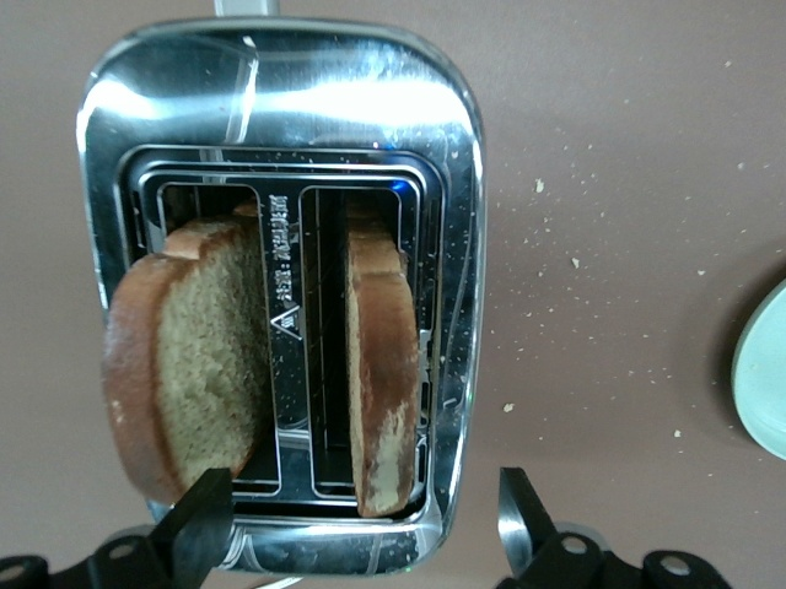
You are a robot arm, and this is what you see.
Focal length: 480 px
Compute the distance between the fingertips and the toaster. (Unit: m) Answer in JSON.

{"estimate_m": 0.136}

What's the end-effector-frame vertical offset between the gripper's line and the slice seen at 381,312? (Unit: m) Answer in JSON. Positive means up.

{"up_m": 0.059}

What's the sideways correction so the jaws line up with the slice seen at 381,312? (Unit: m) Answer in JSON. Count right as positive.

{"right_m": 0.005}

